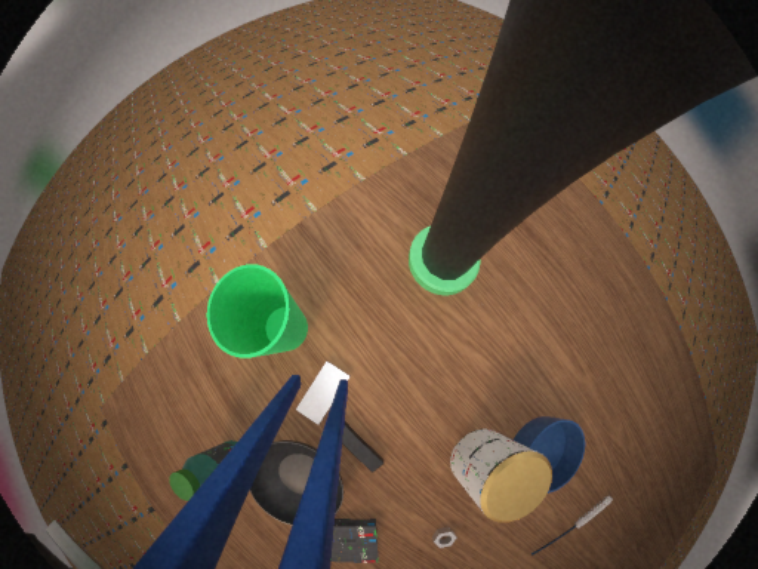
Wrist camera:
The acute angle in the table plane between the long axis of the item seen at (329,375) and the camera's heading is 29 deg.
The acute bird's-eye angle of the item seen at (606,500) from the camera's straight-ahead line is 70 deg.
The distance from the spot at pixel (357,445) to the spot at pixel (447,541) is 18.9cm.
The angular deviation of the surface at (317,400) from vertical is 90 deg.
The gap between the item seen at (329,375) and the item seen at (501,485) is 15.0cm.
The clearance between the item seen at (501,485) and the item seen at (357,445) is 7.9cm.
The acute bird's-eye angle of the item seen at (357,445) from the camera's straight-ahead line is 45 deg.
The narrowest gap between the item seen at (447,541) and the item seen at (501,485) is 7.1cm.
